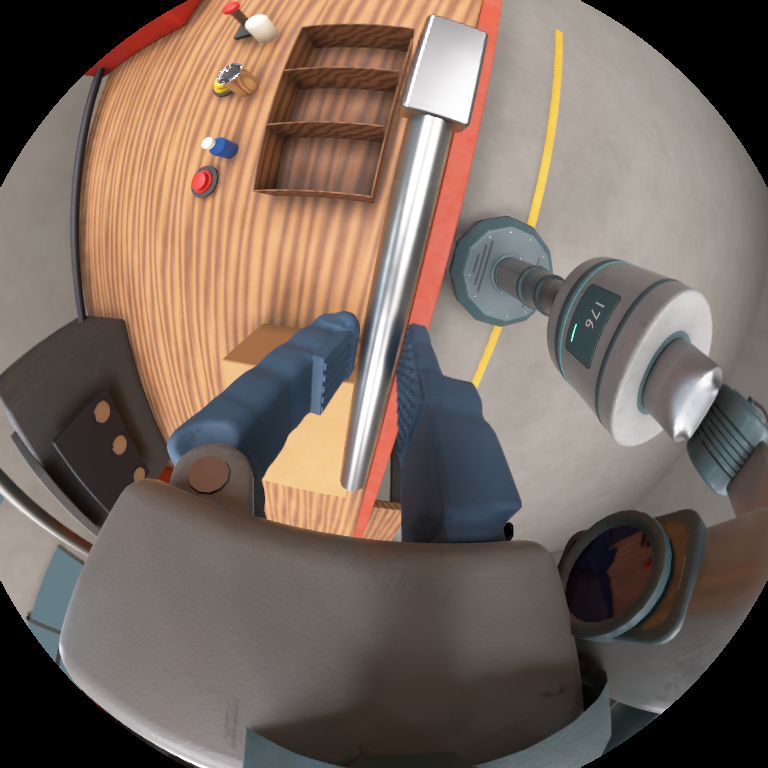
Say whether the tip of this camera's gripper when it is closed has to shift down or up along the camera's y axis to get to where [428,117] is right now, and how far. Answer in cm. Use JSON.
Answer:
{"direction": "up", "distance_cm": 8.8}

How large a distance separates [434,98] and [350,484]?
234 millimetres

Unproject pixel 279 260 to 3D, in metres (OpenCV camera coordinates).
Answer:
(-0.190, -0.225, 0.410)

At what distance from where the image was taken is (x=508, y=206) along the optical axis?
96.3 cm

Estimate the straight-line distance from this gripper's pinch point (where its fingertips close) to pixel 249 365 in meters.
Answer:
0.294

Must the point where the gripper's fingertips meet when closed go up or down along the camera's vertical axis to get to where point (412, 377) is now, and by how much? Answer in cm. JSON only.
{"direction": "down", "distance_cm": 1.7}

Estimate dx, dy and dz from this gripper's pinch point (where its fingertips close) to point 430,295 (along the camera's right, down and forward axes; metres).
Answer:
(0.071, -0.134, 0.285)

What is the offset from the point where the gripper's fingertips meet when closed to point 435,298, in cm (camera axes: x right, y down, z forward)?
(8.0, -12.9, 28.8)

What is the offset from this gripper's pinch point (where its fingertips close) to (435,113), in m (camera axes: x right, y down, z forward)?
(0.011, -0.088, -0.081)

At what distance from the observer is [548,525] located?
2.759m

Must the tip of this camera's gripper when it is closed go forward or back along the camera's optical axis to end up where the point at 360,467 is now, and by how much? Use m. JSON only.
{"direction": "forward", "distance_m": 0.031}

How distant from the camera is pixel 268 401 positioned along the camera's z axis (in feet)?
0.222

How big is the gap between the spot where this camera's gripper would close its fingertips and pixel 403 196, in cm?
8.0

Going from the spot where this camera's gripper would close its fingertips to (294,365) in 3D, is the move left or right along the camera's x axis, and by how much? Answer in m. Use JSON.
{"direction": "left", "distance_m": 0.039}

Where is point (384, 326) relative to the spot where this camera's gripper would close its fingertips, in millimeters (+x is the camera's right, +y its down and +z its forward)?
(-9, -7, -25)

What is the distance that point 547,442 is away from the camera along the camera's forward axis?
181.6 centimetres

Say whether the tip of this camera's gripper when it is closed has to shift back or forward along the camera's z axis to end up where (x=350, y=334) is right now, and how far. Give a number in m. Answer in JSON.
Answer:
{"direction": "back", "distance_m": 0.027}

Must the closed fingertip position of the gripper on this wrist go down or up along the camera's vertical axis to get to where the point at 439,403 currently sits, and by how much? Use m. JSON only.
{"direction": "down", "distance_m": 0.026}
